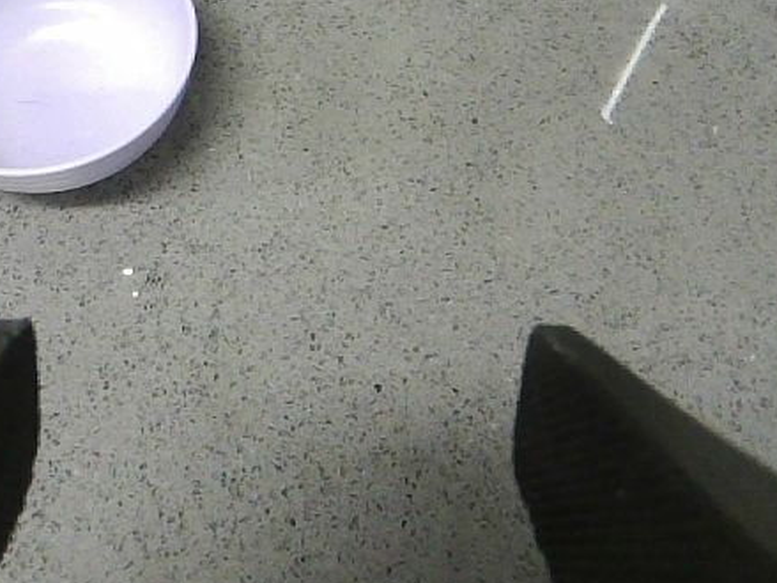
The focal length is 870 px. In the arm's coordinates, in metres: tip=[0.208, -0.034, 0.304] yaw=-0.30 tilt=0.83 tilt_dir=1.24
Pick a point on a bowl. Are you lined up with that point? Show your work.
Bowl: pixel (36, 52)
Where the gripper would land if lowered vertically: (246, 522)
Error right in the picture ≈ -0.105 m
Error up in the picture ≈ 0.205 m
Picture right, in the arm's axes = (cos(yaw), sin(yaw)) = (cos(-0.30), sin(-0.30)) = (0.955, -0.296)
Picture up, in the arm's axes = (-sin(yaw), cos(yaw)) = (0.296, 0.955)
Move = error right * picture right + error up * picture up = -0.105 * (0.955, -0.296) + 0.205 * (0.296, 0.955) = (-0.040, 0.227) m
New position = tip + move = (0.208, -0.034) + (-0.040, 0.227) = (0.168, 0.193) m
Length of the move = sqrt((-0.040)^2 + 0.227^2) = 0.230 m
Lined up (within 0.02 m)? 0.230 >= 0.02, so no
